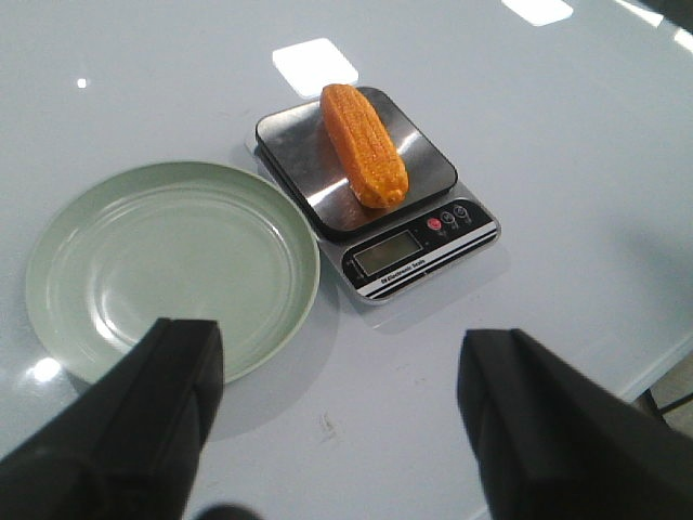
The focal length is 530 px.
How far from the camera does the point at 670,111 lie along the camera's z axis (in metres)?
0.622

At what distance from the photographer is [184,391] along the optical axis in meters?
0.087

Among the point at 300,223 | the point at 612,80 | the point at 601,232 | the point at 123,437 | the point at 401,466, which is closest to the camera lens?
the point at 123,437

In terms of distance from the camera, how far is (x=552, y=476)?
2.97 inches

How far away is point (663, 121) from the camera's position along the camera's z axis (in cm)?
60.7

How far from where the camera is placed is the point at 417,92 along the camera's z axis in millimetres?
582

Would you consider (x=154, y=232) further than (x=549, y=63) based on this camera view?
No

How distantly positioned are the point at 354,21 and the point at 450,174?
29.6cm

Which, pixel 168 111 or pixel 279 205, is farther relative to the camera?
pixel 168 111

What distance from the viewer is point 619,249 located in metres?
0.480

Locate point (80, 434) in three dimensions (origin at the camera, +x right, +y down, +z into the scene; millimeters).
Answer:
(-38, 28, 76)

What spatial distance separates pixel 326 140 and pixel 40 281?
241 millimetres

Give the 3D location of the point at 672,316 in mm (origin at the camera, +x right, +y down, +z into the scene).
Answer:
(269, 67, 443)

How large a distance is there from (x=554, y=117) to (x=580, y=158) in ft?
0.207

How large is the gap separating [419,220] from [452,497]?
204 mm

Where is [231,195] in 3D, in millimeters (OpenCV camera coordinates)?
(-97, -34, 443)

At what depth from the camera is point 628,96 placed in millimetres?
629

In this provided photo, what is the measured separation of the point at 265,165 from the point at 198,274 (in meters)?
0.113

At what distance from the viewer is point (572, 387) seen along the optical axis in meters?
0.084

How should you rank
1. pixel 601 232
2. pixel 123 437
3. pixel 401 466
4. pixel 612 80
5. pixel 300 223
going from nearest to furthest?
pixel 123 437 → pixel 401 466 → pixel 300 223 → pixel 601 232 → pixel 612 80

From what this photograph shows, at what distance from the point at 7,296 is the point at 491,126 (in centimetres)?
46.1

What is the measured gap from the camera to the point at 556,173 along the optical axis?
53.1cm

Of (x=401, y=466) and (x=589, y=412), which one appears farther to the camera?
(x=401, y=466)
